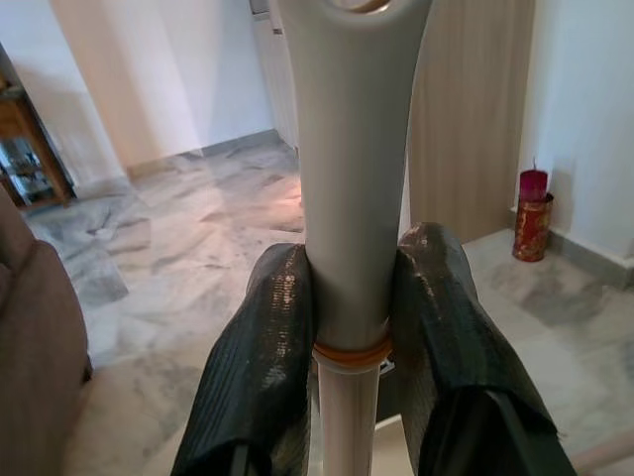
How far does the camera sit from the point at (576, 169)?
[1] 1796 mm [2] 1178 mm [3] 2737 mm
2
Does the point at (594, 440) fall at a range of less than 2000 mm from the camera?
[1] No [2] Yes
2
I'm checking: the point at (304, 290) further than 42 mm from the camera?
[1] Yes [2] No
1
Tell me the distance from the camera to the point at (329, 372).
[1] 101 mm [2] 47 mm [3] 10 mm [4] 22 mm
1
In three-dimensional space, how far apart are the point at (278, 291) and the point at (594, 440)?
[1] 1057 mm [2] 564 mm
1
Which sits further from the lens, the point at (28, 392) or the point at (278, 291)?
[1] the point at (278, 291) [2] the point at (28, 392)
2
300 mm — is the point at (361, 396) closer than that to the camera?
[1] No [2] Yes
2
